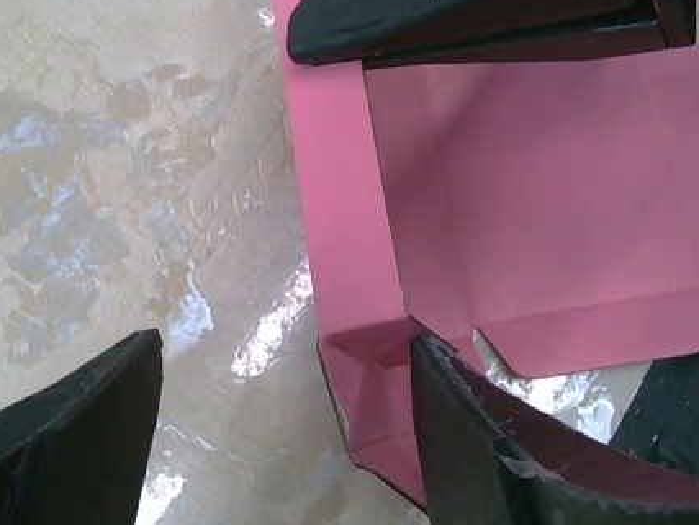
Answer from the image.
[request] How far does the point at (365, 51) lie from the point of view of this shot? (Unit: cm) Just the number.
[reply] 14.6
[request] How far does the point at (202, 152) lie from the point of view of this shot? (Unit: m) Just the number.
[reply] 0.238
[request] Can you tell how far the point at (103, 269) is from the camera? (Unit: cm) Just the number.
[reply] 22.8
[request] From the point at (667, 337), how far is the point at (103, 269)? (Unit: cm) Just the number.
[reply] 19.8
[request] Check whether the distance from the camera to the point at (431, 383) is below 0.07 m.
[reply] No.
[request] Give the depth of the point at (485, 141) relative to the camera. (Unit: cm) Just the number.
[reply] 23.8
